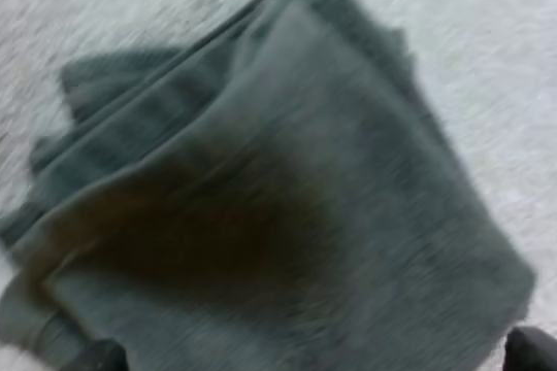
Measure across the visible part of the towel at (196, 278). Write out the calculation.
Real span ≈ 17.1 cm
Opposite edges: (46, 361), (447, 141)
Span in the image = √((447 − 46)² + (361 − 141)²) = 457 px
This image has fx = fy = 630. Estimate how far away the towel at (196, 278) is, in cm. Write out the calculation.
Depth = focal length × real span / span in the image = 630 × 17.1 / 457 = 23.6 cm
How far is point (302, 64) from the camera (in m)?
0.205
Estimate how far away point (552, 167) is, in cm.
28.8
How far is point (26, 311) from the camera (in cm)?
23.6
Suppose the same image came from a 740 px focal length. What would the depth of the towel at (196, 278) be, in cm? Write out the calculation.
Depth = focal length × real span / span in the image = 740 × 17.1 / 457 = 27.7 cm
